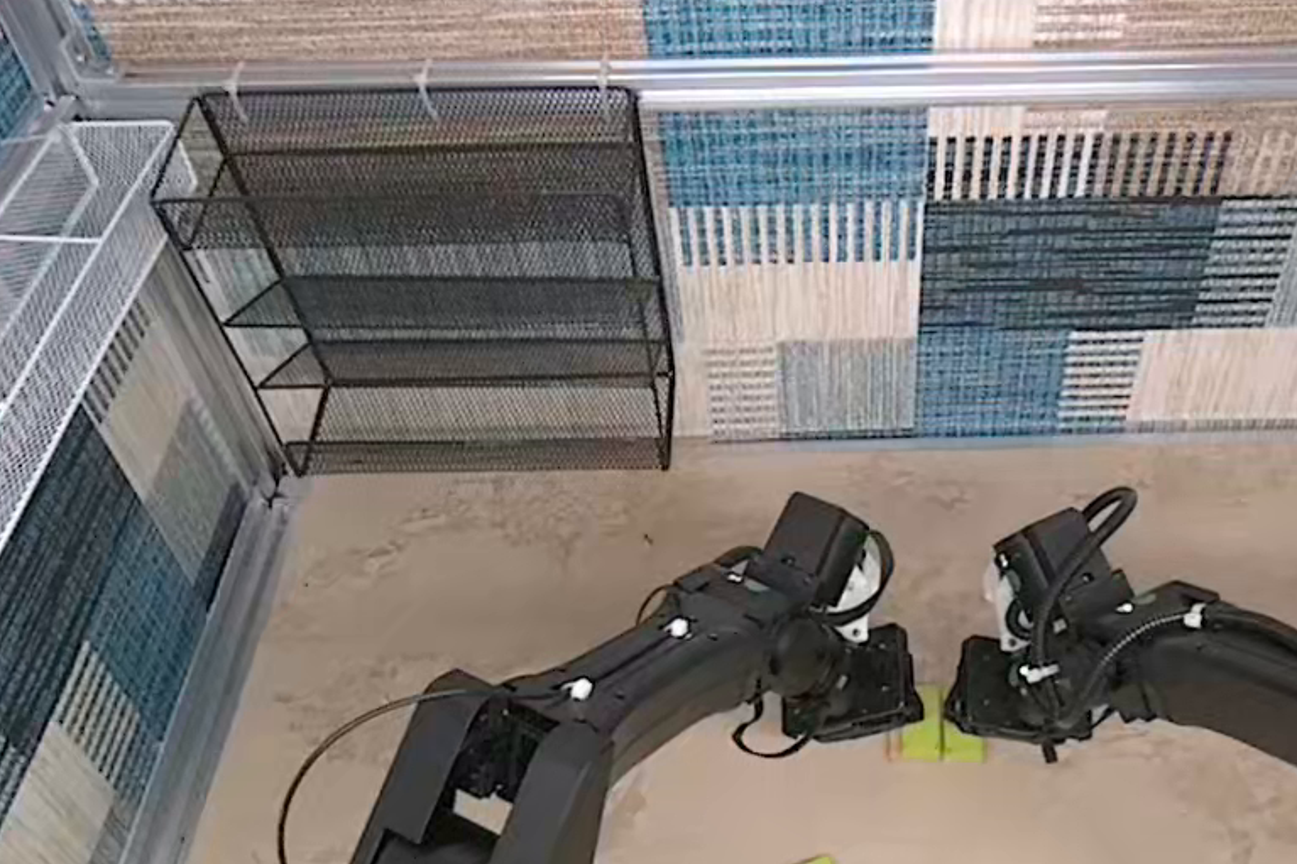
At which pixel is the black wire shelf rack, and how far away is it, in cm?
(408, 284), 112.6 cm
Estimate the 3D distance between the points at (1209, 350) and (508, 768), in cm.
84.4
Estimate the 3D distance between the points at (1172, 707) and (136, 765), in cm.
83.3
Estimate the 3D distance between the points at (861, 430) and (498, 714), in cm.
72.3
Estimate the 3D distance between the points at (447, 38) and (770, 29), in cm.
23.8
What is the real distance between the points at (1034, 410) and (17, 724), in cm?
88.8
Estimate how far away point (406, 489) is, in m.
1.21
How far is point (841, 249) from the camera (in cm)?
111.0
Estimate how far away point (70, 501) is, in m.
0.97
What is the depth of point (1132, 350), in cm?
120.4
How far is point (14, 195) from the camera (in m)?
0.86
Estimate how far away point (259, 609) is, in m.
1.15
